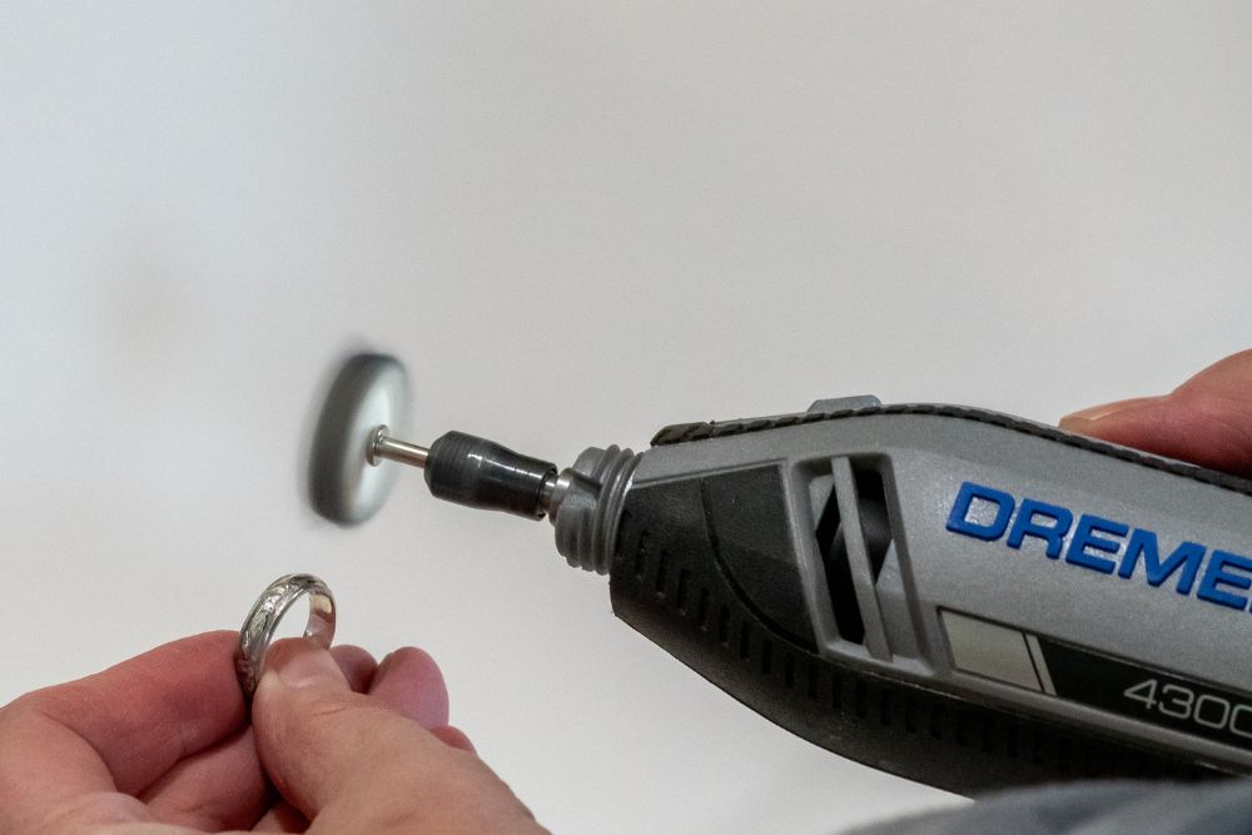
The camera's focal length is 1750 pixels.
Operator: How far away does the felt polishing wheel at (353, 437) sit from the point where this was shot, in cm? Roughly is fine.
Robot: About 30 centimetres.
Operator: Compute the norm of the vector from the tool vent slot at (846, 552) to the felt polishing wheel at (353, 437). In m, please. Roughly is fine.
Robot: Around 0.10 metres.
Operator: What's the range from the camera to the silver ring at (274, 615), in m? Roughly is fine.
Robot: The depth is 0.24 metres.
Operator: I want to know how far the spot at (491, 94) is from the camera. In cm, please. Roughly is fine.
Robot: Somewhere near 30 centimetres.
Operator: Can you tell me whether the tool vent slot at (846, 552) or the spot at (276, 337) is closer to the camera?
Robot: That would be the tool vent slot at (846, 552).
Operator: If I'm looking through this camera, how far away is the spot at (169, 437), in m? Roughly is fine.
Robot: It's roughly 0.27 metres from the lens.
